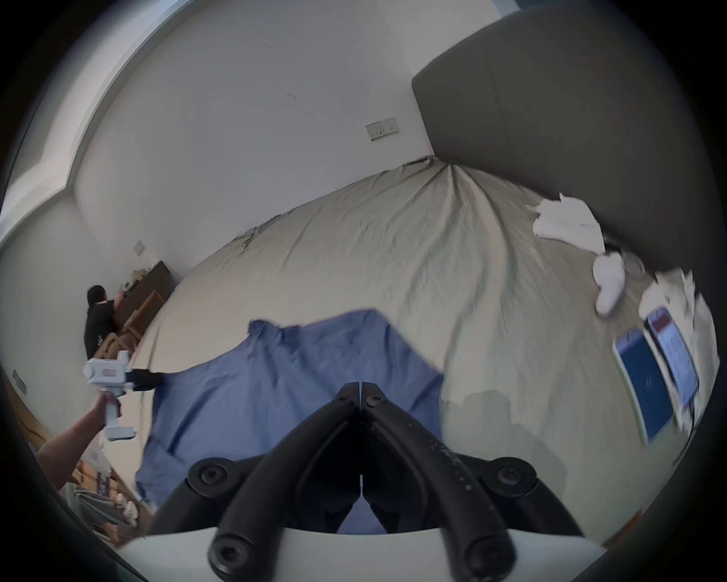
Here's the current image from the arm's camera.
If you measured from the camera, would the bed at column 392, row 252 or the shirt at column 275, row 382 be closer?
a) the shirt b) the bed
a
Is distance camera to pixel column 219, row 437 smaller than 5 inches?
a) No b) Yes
a
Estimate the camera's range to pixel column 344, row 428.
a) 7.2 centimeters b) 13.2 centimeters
a
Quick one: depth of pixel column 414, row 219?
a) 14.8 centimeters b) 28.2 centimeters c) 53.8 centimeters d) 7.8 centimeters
c
